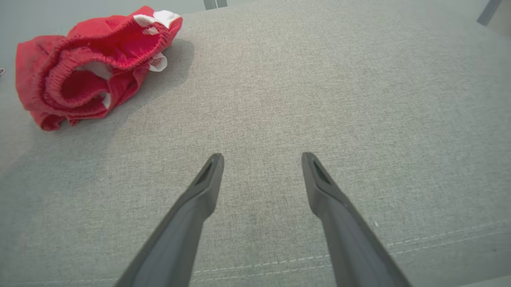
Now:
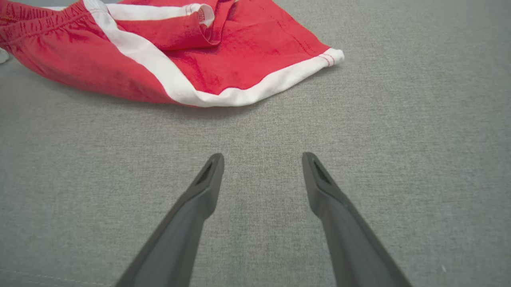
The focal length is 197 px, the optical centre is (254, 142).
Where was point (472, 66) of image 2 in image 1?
[394, 60]
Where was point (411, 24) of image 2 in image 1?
[345, 32]
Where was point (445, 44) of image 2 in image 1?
[372, 45]
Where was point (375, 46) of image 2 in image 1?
[313, 53]
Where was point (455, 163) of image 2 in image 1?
[379, 139]
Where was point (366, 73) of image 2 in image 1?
[305, 76]
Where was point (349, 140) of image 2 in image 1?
[291, 131]
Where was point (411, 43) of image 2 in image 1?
[343, 48]
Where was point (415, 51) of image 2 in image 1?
[346, 54]
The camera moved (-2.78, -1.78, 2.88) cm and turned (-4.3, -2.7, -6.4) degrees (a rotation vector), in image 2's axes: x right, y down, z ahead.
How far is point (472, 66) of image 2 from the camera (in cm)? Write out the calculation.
Match in image 1: (394, 60)
Lens distortion: too large to triangulate
Estimated depth ≈ 17.4 cm
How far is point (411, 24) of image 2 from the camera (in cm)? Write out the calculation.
Match in image 1: (345, 32)
Lens distortion: too large to triangulate
Estimated depth ≈ 21.5 cm
